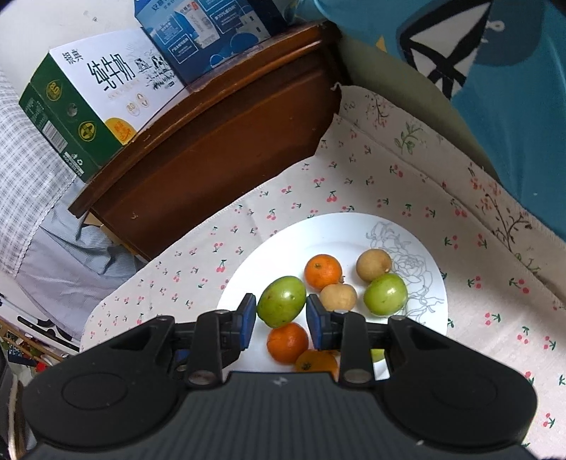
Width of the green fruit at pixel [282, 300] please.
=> About 32 mm.
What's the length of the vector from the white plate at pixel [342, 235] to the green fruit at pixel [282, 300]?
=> About 121 mm.
